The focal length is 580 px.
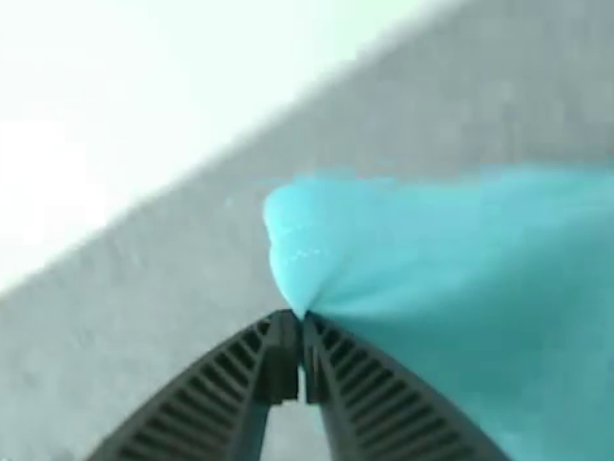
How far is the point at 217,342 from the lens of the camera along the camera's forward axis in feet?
1.468

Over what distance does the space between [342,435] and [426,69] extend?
1.461 ft

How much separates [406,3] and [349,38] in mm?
57

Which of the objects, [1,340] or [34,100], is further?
[1,340]

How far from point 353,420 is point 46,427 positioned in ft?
1.456

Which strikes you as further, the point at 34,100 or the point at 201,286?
the point at 201,286

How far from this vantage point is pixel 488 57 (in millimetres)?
477

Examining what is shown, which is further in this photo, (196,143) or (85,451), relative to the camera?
(196,143)

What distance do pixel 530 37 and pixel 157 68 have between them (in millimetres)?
297

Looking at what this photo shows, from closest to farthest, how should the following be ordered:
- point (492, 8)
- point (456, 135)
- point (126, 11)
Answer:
point (126, 11) → point (456, 135) → point (492, 8)

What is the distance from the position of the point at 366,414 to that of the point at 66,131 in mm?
422

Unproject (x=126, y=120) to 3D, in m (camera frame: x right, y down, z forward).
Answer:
(-0.142, -0.087, 0.470)

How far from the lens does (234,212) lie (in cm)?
50.2

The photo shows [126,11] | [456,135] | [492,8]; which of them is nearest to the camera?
[126,11]

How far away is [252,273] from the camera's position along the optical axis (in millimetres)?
465

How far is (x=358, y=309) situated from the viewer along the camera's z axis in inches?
6.00

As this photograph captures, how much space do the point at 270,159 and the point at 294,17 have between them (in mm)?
120

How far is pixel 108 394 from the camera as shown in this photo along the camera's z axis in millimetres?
462

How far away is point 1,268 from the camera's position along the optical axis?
0.530 metres

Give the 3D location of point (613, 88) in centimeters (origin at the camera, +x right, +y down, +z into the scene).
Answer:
(22.4, -10.4, 42.1)

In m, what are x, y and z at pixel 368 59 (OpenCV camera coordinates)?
(0.054, -0.151, 0.513)

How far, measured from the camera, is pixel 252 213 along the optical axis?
495mm

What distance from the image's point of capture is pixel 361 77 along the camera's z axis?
20.48 inches
